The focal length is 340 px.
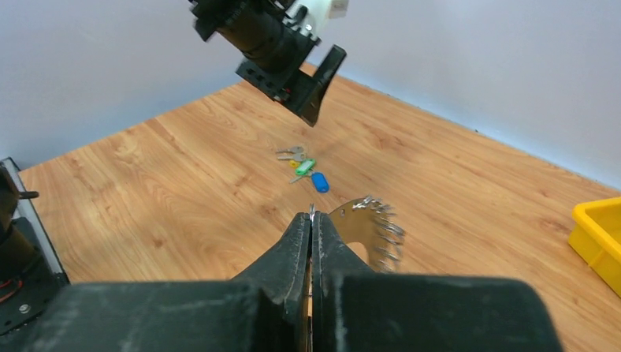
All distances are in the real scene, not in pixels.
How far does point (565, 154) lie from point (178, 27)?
82.4 cm

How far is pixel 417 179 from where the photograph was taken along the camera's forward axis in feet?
1.916

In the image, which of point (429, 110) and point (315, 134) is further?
point (429, 110)

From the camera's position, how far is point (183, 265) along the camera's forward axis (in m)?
0.463

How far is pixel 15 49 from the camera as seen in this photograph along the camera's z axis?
1.909 ft

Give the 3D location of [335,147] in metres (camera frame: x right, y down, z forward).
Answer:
(0.048, -0.054, 0.655)

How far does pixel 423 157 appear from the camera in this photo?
24.76 inches

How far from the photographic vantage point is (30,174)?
617mm

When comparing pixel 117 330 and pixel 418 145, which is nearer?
pixel 117 330

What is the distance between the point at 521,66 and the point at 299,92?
0.430 meters

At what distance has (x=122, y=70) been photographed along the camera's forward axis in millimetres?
716

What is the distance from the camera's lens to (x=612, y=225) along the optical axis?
0.464 m

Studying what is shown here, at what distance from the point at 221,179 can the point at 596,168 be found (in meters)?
0.651

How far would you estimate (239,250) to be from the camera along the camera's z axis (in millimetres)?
479

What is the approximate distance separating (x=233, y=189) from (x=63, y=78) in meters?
0.411

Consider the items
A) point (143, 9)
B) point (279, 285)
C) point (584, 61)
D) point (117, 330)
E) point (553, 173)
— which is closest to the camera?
point (117, 330)

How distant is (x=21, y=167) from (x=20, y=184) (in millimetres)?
97

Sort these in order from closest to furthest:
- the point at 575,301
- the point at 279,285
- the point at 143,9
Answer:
1. the point at 279,285
2. the point at 575,301
3. the point at 143,9

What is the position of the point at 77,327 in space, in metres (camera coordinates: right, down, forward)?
(-0.022, 0.014, 0.031)

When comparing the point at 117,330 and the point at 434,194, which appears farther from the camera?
the point at 434,194

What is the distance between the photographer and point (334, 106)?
2.538 ft

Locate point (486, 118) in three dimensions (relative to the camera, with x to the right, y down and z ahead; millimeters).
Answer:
(357, -116, 683)

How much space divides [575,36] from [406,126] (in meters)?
0.303
